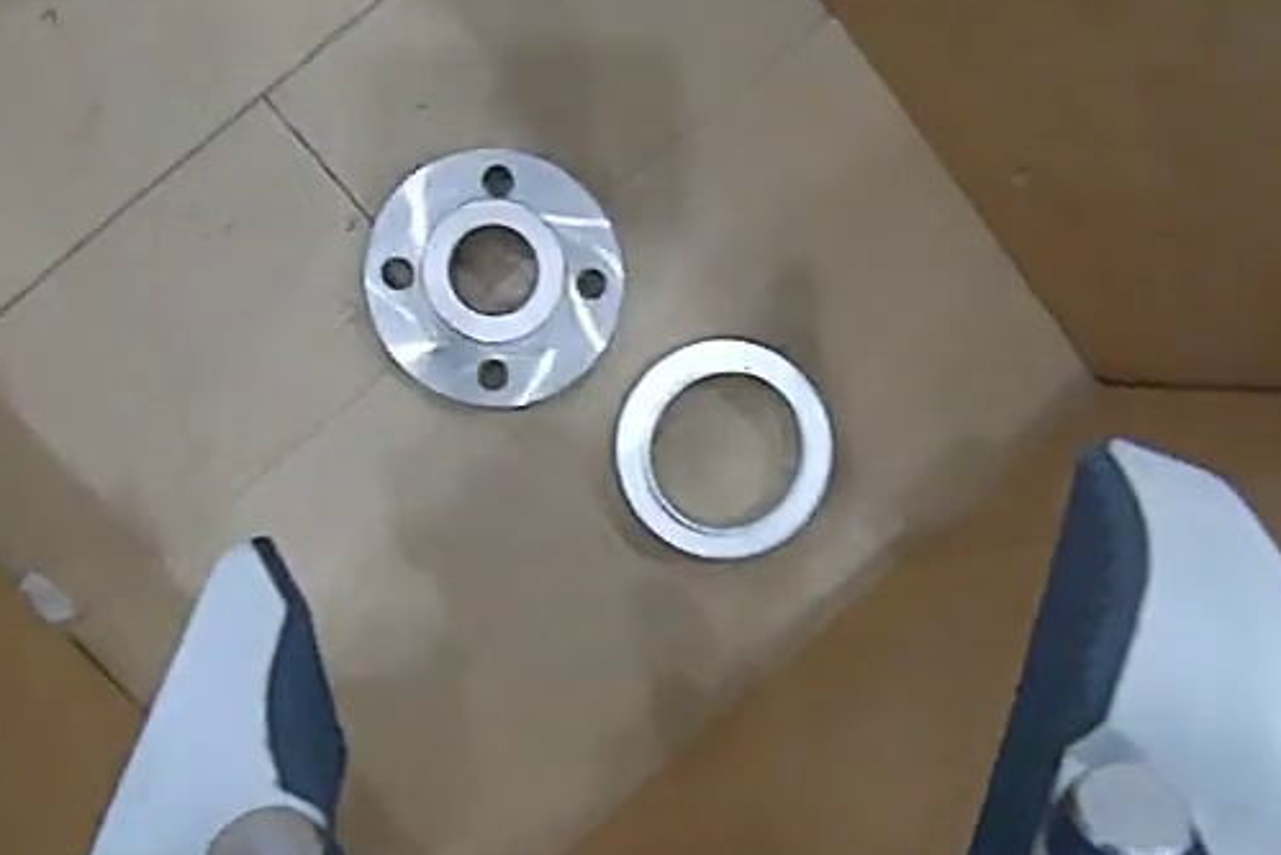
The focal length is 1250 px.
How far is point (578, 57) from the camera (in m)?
0.28
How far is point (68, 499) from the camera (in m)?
0.27
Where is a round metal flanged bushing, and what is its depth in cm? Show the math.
Pixel: (486, 358)
Opposite edges: (365, 278), (625, 278)
Size in pixels = 625 − 365 = 260 px
Real size ≈ 5.7 cm
Depth = focal length × real size ÷ size in pixels = 1250 × 5.7 ÷ 260 = 27.4 cm
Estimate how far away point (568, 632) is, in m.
0.29
